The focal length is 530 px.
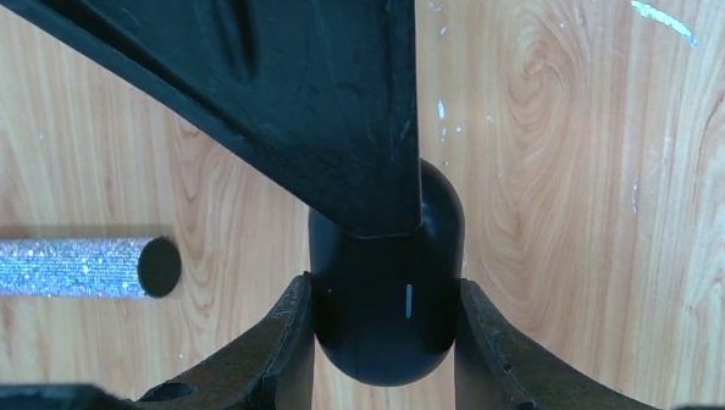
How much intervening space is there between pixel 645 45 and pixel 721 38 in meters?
0.03

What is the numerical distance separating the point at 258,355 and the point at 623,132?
20.9 cm

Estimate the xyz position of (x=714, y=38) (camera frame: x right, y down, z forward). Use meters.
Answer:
(0.150, -0.071, 0.217)

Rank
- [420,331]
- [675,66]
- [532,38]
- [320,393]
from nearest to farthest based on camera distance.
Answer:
[420,331] → [675,66] → [532,38] → [320,393]

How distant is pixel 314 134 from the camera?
8.1 centimetres

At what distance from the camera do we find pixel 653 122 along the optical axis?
23.1cm

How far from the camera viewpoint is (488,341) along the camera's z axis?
98mm

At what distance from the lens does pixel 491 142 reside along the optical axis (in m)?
0.26

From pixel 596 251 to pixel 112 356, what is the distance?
0.34 metres

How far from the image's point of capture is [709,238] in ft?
0.75

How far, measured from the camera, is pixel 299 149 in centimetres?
8.2

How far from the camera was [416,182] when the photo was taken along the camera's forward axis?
0.09 meters

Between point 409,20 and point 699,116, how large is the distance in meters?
0.21

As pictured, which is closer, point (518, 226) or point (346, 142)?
point (346, 142)

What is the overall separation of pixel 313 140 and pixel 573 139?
7.74 inches

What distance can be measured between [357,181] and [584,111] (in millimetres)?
192

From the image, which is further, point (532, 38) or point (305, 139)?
point (532, 38)

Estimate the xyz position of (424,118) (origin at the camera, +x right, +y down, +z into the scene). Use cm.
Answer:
(3.2, -4.4, 27.3)

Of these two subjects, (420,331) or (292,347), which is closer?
(292,347)

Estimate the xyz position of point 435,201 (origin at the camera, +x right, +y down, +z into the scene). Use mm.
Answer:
(17, -1, 122)

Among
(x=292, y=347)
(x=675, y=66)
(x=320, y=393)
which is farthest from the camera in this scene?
(x=320, y=393)

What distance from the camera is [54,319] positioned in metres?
0.41

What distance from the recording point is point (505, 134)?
0.26m
